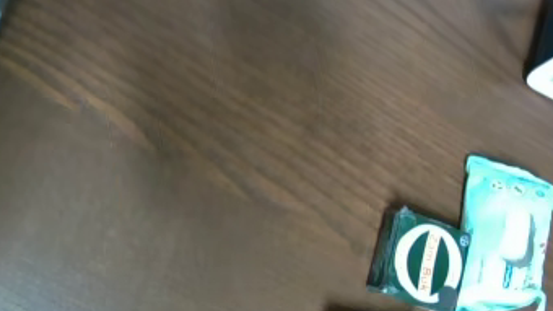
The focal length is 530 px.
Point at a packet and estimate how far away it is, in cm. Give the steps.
Position in the image: (511, 201)
Endpoints: (509, 310), (521, 169)
Apparent span = sqrt((521 - 509)^2 + (310 - 169)^2) = 142 px
Actual span ≈ 11.3 cm
Depth = focal length * actual span / apparent span = 530 * 11.3 / 142 = 42.2 cm
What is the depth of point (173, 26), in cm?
38.7
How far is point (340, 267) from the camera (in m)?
0.39
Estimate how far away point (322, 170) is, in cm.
39.9
